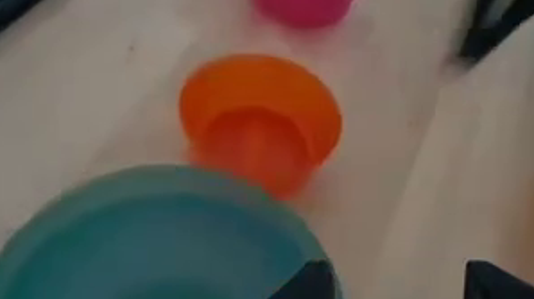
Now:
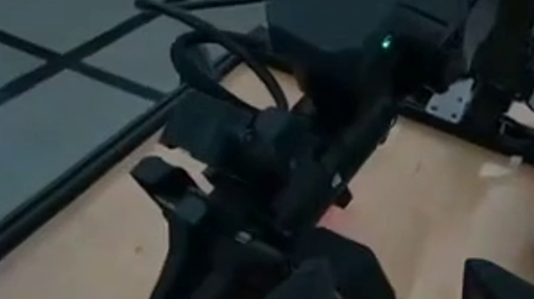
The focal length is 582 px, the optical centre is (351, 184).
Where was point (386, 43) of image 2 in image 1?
moved
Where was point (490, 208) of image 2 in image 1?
[526, 28]
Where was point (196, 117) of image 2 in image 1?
moved
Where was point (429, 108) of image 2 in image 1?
out of view
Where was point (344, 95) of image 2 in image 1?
moved
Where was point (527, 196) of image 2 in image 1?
out of view
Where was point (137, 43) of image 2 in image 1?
out of view
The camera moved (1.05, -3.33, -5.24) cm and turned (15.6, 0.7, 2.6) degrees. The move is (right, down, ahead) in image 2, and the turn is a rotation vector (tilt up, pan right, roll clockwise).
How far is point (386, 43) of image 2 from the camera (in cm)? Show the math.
In image 1: it moved, so can't triangulate
Estimated depth ≈ 30.2 cm
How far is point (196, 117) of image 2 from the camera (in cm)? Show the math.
In image 1: it moved, so can't triangulate
Estimated depth ≈ 29.5 cm
